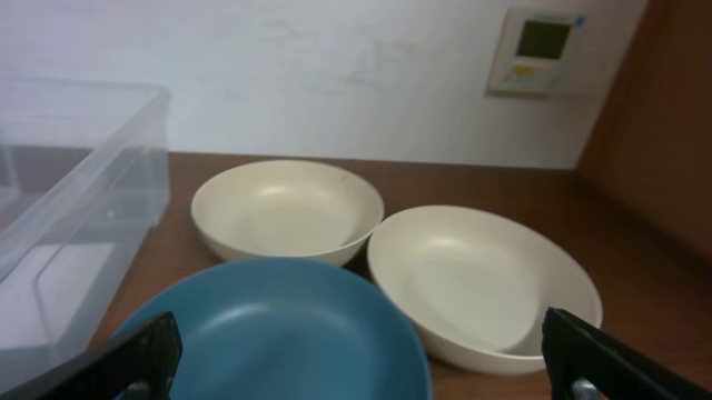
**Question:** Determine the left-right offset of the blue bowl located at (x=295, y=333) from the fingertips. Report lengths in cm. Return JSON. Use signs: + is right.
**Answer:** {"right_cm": -4.7}

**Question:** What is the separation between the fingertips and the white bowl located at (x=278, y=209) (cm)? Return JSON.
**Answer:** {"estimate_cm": 37.5}

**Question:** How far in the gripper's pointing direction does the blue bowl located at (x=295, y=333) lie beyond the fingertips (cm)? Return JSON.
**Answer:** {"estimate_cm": 14.4}

